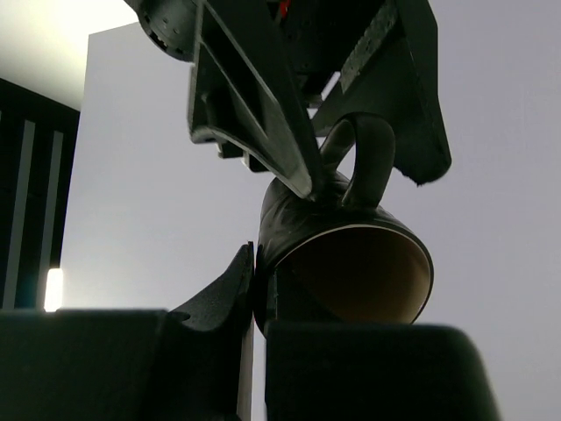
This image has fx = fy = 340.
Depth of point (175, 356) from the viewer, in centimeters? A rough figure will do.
4
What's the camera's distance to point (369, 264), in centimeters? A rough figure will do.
16
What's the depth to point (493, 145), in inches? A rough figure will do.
24
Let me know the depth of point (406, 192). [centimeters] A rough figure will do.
65
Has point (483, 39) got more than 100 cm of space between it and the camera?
no
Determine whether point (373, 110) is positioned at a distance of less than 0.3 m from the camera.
yes
